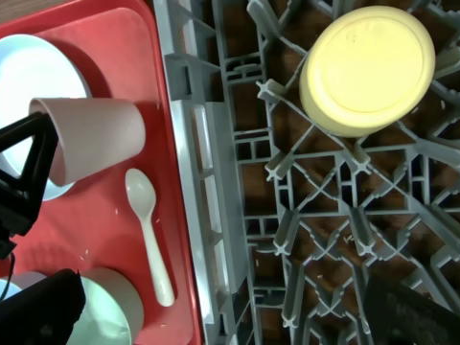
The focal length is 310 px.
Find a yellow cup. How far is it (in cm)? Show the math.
Pixel: (367, 75)
Edges: (325, 29), (407, 111)
Span in the image = sqrt((407 - 325)^2 + (111 - 29)^2) = 116 px
Real span: about 5.6 cm
Distance = focal length * real span / span in the image = 310 * 5.6 / 116 = 15.0 cm
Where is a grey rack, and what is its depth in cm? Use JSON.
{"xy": [239, 238], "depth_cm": 27.6}
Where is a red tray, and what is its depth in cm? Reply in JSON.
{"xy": [83, 236], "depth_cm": 37.2}
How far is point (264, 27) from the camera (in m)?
0.225
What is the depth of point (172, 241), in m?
0.332
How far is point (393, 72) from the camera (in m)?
0.143
